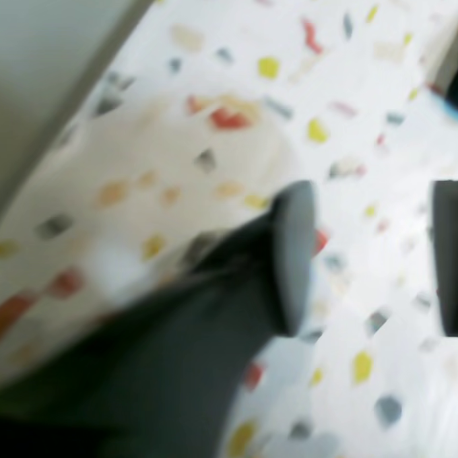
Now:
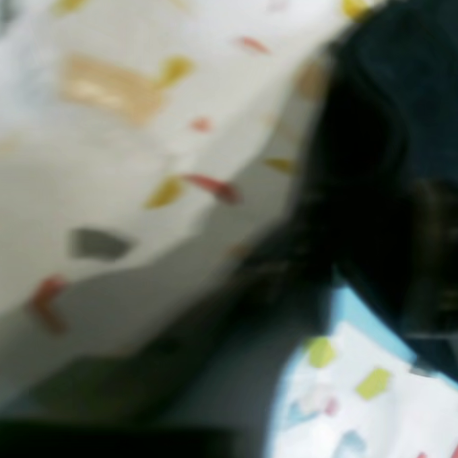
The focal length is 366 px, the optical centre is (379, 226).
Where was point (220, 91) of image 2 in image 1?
[425, 54]
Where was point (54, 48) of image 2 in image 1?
[367, 50]
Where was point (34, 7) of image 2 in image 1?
[358, 37]
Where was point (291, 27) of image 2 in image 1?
[448, 16]
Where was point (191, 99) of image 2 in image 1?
[415, 60]
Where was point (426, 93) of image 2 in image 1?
out of view
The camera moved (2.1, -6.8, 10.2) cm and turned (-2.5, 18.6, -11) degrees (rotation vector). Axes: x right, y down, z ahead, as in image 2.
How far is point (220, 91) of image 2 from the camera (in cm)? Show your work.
In image 1: (425, 54)
Lens distortion: small
Without the rotation = (425, 54) rotated by (2.5, -18.6, 11) degrees = (340, 35)
Disparity in x = 340 - 220 = 120 px
Pixels from centre = 340 - 379 = -39 px
Depth = (focal length * move right - pixels from centre * move ahead) / disparity = (366 * 2.1 - (-39) * 10.2) / 120 = (768.6 - (-397.8)) / 120 = 1166.4 / 120 = 9.7 cm
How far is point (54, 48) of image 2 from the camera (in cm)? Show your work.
In image 1: (367, 50)
Lens distortion: too large to triangulate
Depth: about 7.7 cm
